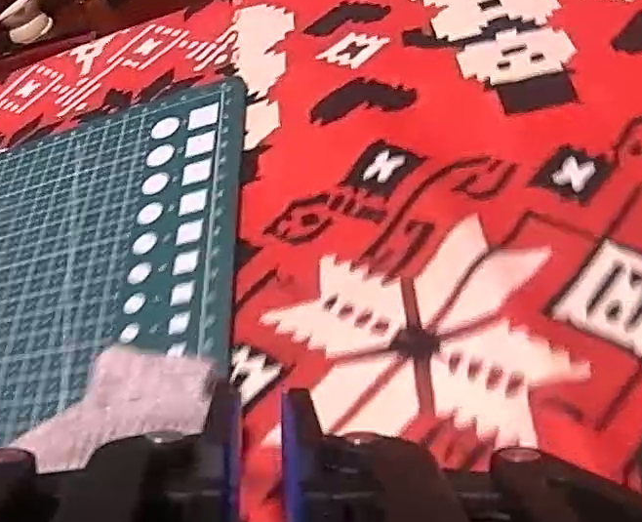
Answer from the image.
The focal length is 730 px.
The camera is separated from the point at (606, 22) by 28 cm.
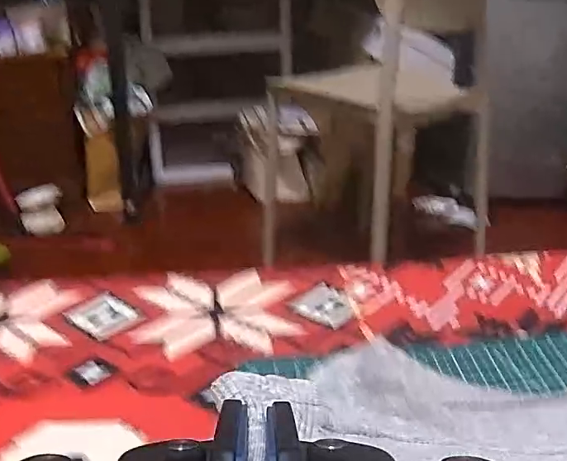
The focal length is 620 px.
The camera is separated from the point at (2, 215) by 165 cm.
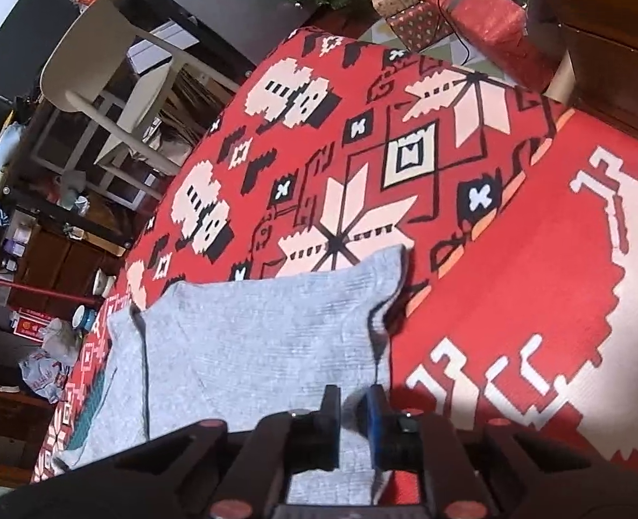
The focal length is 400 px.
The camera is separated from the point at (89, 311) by 178 cm.
